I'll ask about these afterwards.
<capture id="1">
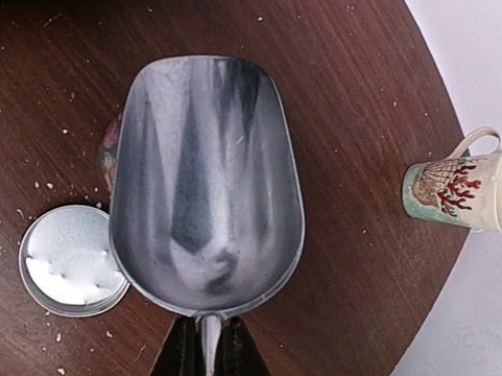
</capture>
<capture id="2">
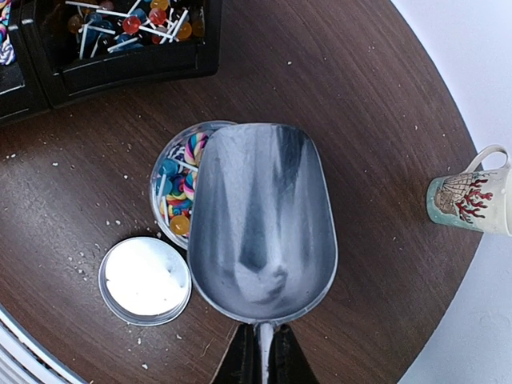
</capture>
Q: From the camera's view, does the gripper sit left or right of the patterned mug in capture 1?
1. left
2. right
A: 1.
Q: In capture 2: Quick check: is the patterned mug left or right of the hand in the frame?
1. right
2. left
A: 1.
